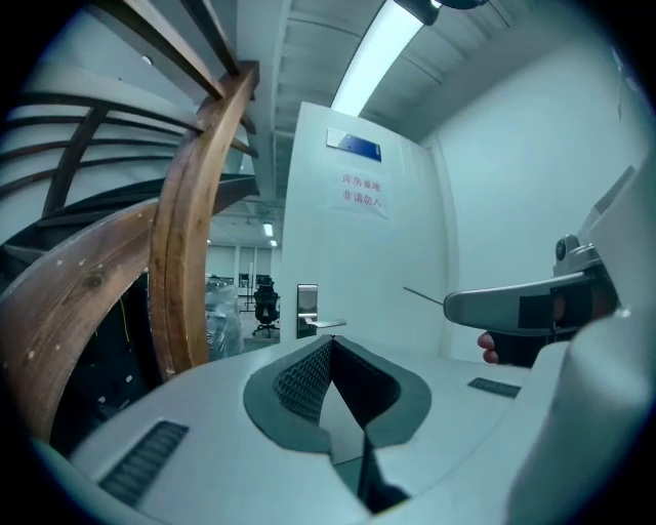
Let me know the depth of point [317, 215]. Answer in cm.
~54.1 cm.
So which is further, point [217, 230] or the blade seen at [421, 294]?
Point [217, 230].
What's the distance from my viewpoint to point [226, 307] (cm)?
~92.3 cm.
